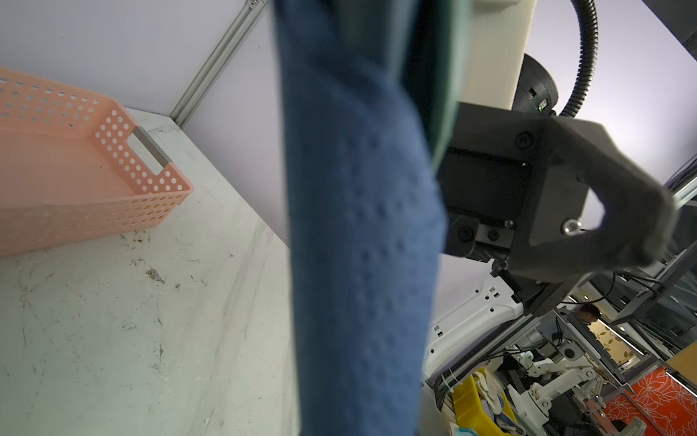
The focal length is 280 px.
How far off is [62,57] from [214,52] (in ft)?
1.040

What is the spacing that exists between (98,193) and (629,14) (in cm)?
105.5

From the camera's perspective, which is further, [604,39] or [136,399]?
[604,39]

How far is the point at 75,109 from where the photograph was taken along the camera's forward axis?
17.62 inches

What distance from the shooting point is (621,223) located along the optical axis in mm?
66

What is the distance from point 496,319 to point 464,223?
0.371 m

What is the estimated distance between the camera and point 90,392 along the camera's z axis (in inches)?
11.19

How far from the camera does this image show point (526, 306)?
423 millimetres

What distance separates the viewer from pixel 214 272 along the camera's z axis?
50.3 centimetres

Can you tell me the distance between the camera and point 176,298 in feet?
1.365

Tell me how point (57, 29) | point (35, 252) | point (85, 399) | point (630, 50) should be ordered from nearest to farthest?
point (85, 399), point (35, 252), point (57, 29), point (630, 50)

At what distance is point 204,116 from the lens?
815mm

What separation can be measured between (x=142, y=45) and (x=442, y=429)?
1.038 meters

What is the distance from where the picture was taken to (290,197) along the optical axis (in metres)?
0.068

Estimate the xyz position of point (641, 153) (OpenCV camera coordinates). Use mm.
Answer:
(668, -138, 610)

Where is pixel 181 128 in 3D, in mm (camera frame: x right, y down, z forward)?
(-482, -243, 832)

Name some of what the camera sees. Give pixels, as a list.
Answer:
- rolled paper napkin (358, 244)

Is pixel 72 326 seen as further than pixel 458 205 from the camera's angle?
Yes
